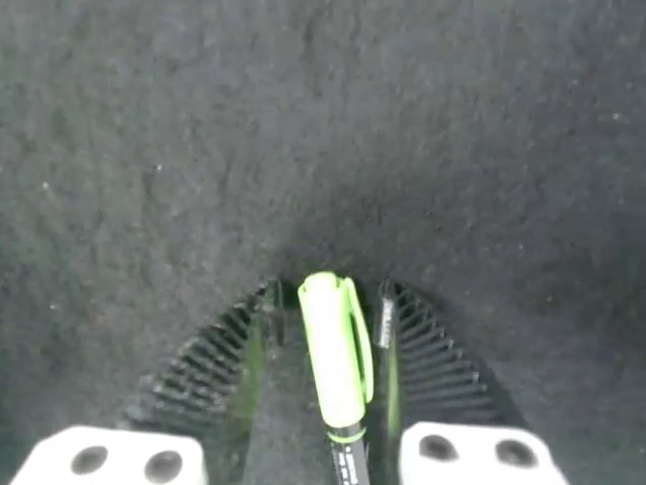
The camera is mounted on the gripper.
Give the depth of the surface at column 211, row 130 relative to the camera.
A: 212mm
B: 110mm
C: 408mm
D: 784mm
B: 110mm
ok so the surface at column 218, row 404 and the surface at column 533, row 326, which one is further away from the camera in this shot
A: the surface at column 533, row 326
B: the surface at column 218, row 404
A: the surface at column 533, row 326
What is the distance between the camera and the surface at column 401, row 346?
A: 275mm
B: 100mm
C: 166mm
B: 100mm
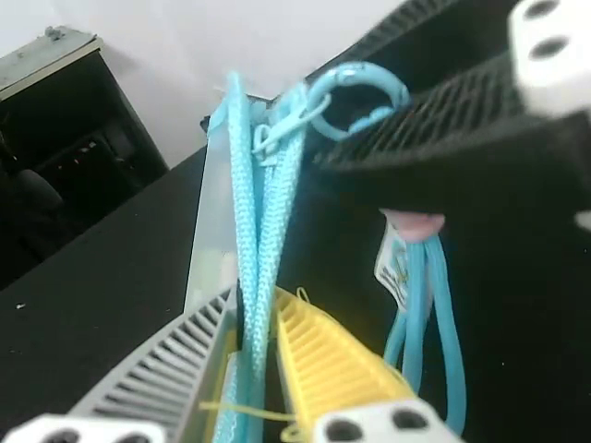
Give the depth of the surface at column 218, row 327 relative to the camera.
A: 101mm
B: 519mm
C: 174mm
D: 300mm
A: 101mm
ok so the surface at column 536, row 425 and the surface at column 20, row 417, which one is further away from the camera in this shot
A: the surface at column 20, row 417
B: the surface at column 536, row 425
A: the surface at column 20, row 417
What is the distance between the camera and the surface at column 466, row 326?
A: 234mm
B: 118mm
A: 234mm
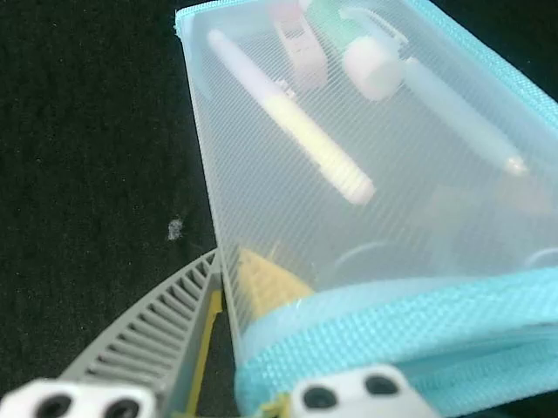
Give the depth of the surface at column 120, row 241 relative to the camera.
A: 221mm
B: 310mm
A: 221mm
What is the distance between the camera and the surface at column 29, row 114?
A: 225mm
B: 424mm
A: 225mm
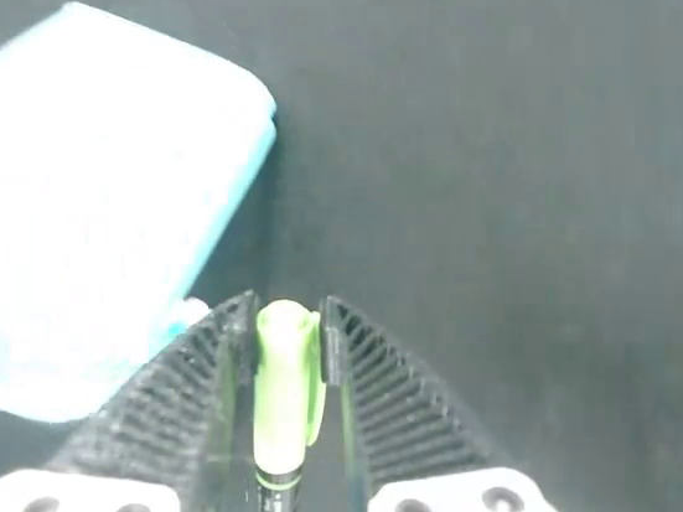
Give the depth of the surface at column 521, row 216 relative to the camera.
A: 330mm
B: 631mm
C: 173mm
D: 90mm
A: 330mm
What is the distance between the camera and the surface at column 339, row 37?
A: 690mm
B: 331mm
B: 331mm
